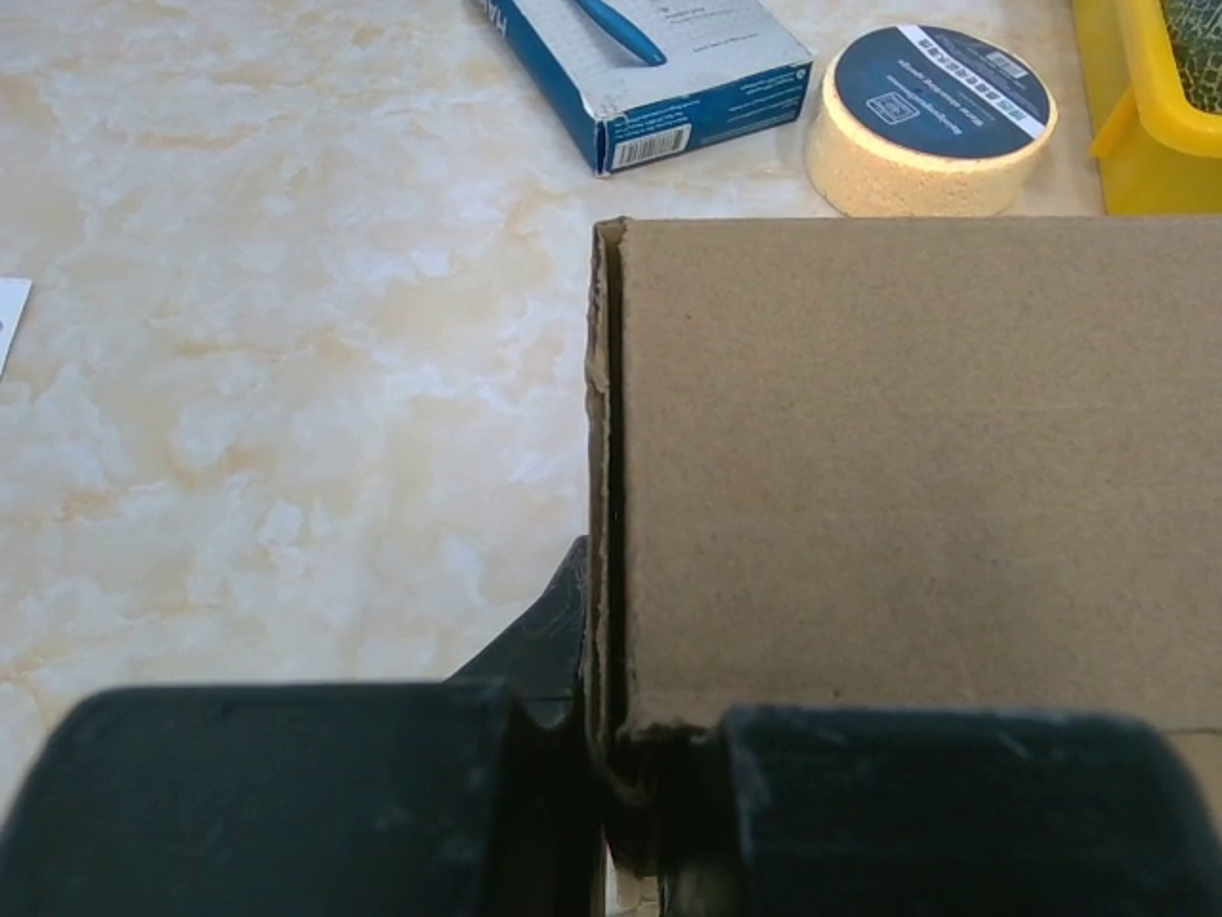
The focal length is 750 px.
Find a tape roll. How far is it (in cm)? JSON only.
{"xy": [936, 123], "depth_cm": 31.8}
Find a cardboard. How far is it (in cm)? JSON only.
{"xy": [905, 457], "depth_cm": 7.5}
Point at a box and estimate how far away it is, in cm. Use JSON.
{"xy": [732, 77], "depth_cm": 33.9}
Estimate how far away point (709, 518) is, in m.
0.071
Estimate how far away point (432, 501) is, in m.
0.266
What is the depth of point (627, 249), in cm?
8.8
